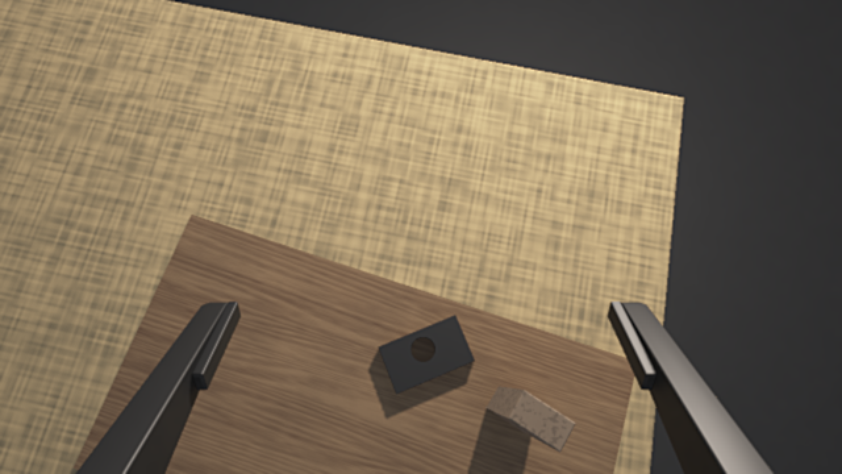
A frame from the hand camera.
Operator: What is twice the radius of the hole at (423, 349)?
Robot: Approximately 0.020 metres.
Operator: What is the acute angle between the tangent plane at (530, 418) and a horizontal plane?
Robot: Approximately 0 degrees.
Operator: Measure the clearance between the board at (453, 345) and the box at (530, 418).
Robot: Approximately 0.028 metres.
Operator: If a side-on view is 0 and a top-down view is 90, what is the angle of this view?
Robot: Approximately 75 degrees.
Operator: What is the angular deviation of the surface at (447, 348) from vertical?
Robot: Approximately 90 degrees.
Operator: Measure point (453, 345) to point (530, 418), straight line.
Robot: Approximately 0.116 metres.
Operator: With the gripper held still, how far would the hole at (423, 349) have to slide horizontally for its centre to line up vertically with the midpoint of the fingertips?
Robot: Approximately 0.006 metres.
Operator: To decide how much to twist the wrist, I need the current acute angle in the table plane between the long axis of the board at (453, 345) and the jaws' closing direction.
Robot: Approximately 22 degrees.
